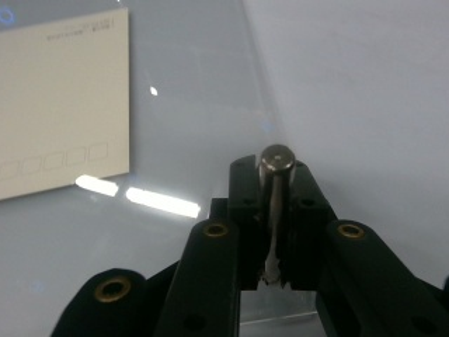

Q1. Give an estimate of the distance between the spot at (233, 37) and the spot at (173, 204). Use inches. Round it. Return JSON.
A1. {"result_in": 4}

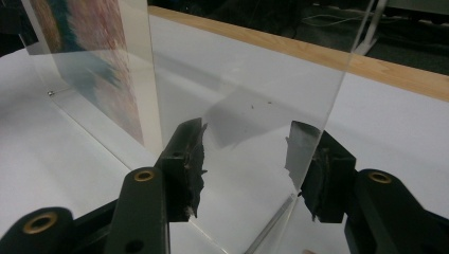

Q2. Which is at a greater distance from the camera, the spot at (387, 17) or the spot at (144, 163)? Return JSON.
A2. {"result": "spot at (387, 17)"}

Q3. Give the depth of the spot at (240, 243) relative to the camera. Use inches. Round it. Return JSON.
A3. {"result_in": 7}

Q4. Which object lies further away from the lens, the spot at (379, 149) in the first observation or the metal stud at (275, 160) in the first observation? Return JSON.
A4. {"result": "spot at (379, 149) in the first observation"}

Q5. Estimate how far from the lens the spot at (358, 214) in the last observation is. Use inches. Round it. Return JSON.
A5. {"result_in": 3}

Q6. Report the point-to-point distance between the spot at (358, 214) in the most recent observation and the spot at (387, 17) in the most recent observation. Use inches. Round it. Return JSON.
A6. {"result_in": 85}

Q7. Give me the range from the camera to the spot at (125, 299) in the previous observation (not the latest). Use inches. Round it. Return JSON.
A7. {"result_in": 2}

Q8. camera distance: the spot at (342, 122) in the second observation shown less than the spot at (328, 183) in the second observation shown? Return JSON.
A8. {"result": false}

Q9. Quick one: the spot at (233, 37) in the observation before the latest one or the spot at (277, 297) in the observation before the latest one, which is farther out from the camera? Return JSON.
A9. {"result": "spot at (233, 37) in the observation before the latest one"}

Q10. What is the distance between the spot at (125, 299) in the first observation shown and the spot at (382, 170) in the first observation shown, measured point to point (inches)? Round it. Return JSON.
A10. {"result_in": 4}

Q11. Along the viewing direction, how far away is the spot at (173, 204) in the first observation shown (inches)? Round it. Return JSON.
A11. {"result_in": 5}

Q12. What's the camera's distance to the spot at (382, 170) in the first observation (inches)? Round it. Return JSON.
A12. {"result_in": 5}

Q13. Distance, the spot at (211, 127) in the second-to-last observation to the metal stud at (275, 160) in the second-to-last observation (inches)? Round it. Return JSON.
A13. {"result_in": 3}

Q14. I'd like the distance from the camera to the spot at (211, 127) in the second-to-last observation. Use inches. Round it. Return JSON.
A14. {"result_in": 6}

